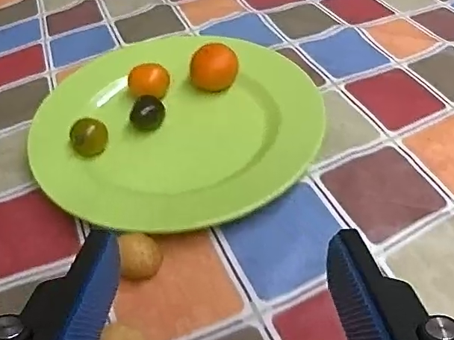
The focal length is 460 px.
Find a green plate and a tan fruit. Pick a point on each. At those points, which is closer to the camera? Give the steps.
Green plate: pixel (222, 153), depth ≈ 32.2 cm
Tan fruit: pixel (140, 251), depth ≈ 24.1 cm
Compare the depths: 24.1 < 32.2
Closer to the camera: tan fruit
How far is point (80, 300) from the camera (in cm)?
8.9
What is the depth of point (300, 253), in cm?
25.9
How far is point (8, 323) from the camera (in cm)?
7.6
